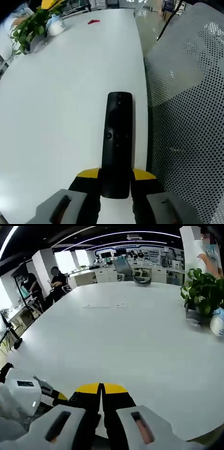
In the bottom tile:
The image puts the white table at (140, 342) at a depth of 35 centimetres.
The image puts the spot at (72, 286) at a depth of 284 centimetres.
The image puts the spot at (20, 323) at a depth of 197 centimetres.
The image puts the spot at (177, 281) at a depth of 217 centimetres.
